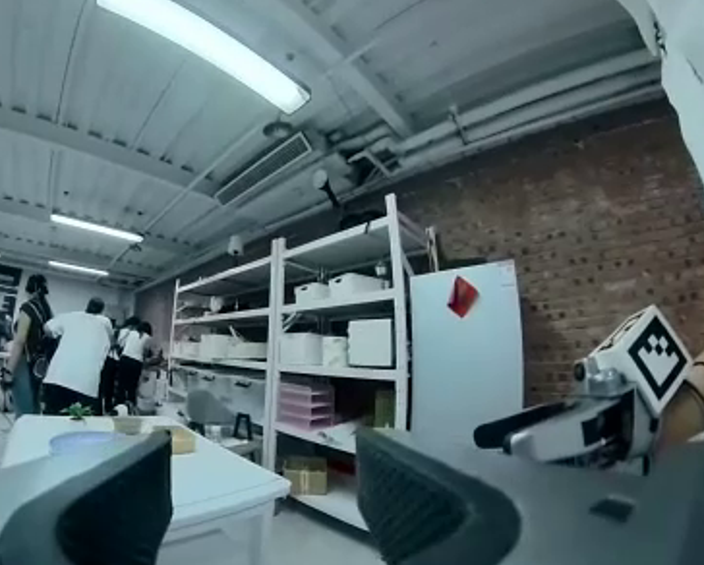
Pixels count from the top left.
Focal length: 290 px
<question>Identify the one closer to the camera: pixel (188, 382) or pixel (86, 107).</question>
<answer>Pixel (86, 107).</answer>
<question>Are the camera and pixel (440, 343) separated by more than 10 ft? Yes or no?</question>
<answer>No.</answer>
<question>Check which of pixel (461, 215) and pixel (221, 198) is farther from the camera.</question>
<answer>Pixel (221, 198).</answer>
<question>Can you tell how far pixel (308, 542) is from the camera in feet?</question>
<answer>4.4 ft.</answer>
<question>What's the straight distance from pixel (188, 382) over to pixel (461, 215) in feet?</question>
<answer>9.6 ft.</answer>
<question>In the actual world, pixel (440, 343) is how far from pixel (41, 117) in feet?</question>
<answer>11.1 ft.</answer>
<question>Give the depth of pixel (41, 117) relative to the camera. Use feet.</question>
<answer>4.4 ft.</answer>
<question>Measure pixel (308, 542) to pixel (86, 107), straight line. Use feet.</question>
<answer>11.4 ft.</answer>
